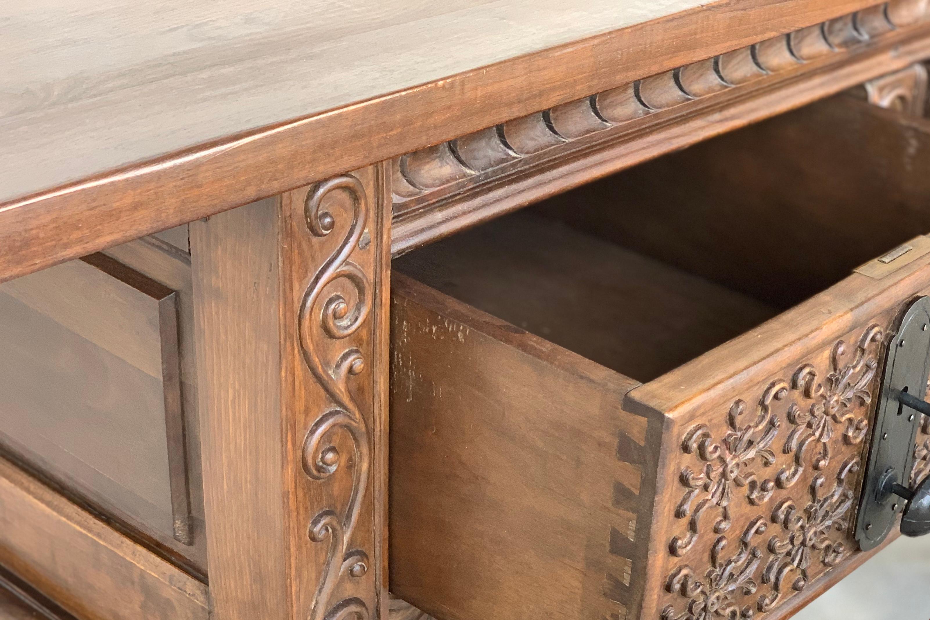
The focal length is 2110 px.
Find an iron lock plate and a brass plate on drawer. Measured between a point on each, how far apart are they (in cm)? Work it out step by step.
Iron lock plate: pixel (897, 420), depth ≈ 114.8 cm
Brass plate on drawer: pixel (898, 258), depth ≈ 111.4 cm
Difference in the image plane ≈ 8.6 cm
Depth difference = 114.8 - 111.4 = 3.4 cm
Straight-line distance = √(difference in the image plane² + depth difference²) = √(8.6² + 3.4²) = 9.2 cm
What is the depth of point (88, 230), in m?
0.864
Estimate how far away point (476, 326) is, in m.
1.037
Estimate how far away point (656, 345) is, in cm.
136.6
